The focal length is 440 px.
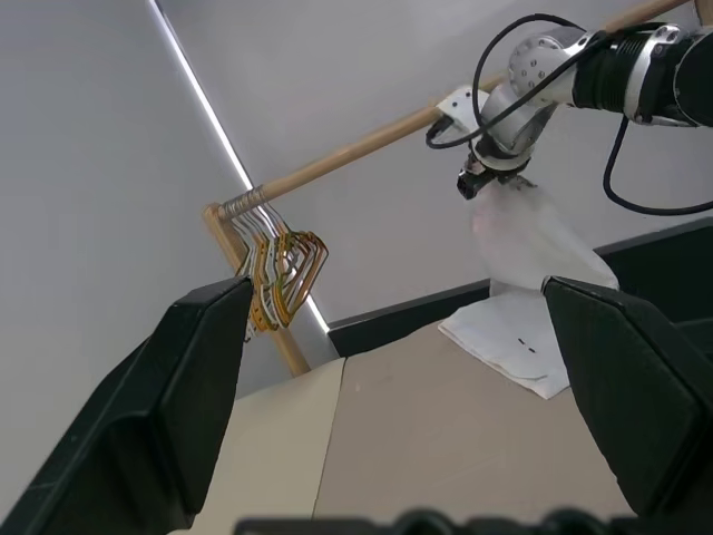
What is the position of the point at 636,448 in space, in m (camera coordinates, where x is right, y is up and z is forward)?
(0.046, -0.030, 0.072)

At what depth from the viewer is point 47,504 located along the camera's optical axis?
0.052m

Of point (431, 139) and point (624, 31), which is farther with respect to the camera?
point (431, 139)

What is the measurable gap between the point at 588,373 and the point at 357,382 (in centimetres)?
59.8

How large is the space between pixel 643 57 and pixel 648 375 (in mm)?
340

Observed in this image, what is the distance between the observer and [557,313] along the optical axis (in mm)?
102

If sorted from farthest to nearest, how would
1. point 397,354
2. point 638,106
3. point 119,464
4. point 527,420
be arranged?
1. point 397,354
2. point 527,420
3. point 638,106
4. point 119,464

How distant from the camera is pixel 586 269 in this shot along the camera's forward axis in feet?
1.758

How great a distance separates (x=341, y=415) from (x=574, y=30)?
0.509m

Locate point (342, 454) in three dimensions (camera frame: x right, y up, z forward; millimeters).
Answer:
(-18, -219, 520)

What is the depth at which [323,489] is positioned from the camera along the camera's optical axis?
477 millimetres

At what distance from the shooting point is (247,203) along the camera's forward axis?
2.337ft

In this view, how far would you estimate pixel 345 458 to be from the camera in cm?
51.1

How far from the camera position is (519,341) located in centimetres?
56.0

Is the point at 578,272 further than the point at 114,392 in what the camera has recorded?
Yes

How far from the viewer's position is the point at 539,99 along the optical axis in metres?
0.396

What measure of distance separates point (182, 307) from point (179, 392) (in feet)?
0.059

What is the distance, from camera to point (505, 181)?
0.542m

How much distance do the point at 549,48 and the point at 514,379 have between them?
340 mm

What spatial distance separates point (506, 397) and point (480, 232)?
24.4 centimetres

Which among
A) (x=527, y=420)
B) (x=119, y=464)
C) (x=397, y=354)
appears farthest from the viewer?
(x=397, y=354)

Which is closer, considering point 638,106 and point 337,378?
point 638,106

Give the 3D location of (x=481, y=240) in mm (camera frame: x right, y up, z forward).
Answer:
(178, 43, 631)
